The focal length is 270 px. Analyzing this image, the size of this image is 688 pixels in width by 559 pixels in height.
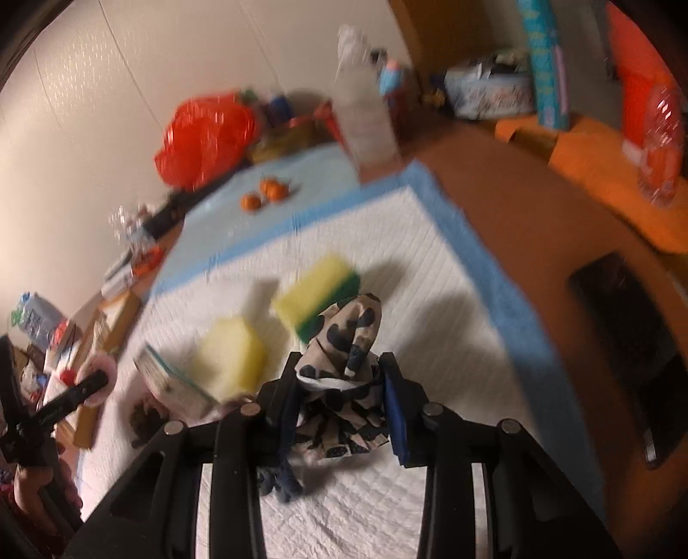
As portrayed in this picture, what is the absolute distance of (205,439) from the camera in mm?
68

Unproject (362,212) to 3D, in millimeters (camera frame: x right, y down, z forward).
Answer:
(22, -86, 282)

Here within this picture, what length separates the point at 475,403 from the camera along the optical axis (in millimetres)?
124

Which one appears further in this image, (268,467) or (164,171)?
(164,171)

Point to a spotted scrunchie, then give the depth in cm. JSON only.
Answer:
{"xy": [348, 344], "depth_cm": 10.7}

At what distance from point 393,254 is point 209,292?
7.41 inches

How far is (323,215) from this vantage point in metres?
0.305

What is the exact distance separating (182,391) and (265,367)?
0.069m

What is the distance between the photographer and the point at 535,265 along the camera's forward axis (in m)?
0.161

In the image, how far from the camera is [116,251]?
816mm

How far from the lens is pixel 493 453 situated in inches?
2.43

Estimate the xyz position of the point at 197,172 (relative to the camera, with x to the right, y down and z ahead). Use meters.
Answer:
(-0.340, -0.276, 0.510)

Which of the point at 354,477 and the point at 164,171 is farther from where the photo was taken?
the point at 164,171

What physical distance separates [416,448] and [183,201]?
2.154 feet

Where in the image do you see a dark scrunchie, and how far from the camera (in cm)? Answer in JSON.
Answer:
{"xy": [279, 481], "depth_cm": 11.7}

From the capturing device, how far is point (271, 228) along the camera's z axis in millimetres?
339

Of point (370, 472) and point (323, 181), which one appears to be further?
point (323, 181)

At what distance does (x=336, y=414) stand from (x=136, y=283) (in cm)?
55.1

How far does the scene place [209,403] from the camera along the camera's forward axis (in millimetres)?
184
